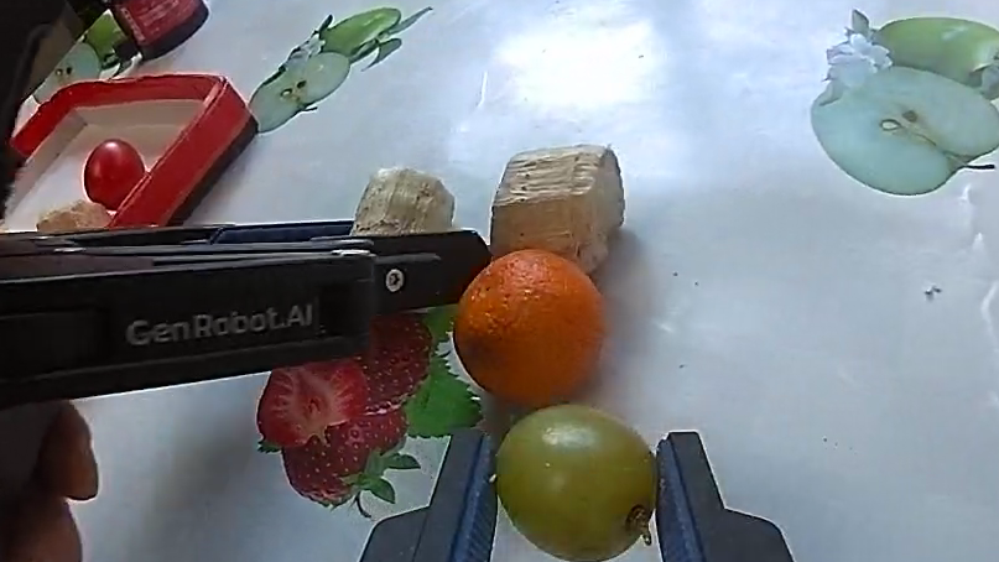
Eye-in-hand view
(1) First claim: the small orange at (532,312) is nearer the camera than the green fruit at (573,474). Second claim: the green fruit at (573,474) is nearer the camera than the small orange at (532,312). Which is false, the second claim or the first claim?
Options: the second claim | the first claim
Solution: the first claim
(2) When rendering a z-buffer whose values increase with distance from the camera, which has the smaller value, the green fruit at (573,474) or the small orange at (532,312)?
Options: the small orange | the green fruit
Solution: the green fruit
